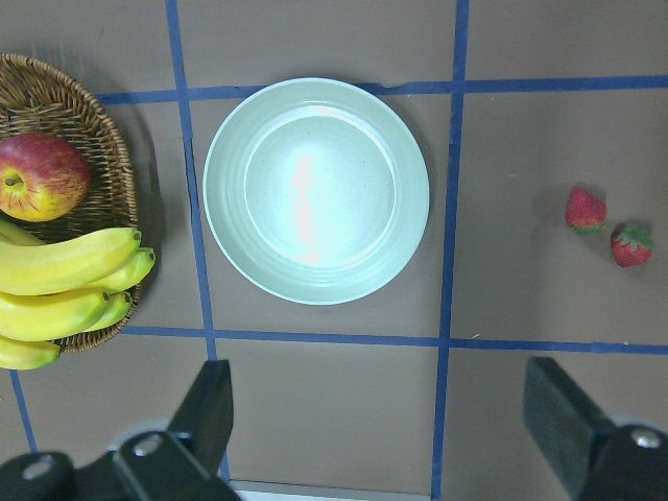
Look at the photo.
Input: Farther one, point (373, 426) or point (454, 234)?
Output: Point (373, 426).
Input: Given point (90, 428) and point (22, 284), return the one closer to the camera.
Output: Point (22, 284).
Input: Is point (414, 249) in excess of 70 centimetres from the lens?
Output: No.
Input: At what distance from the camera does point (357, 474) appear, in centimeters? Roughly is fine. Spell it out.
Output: Fifty-four centimetres.
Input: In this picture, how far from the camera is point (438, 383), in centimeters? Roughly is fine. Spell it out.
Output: Forty-nine centimetres.
